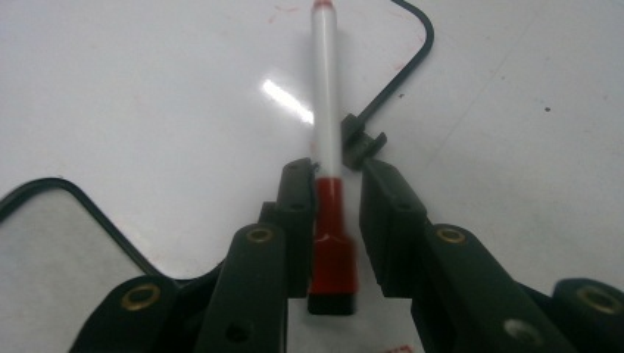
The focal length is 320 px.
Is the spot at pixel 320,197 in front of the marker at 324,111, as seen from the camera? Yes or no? Yes.
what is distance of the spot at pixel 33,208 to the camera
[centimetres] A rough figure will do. 12cm.
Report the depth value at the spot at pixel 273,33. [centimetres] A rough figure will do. 15cm.
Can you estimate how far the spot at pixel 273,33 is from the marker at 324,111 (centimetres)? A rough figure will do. 5cm.
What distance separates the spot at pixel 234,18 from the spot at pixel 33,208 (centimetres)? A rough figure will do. 12cm.
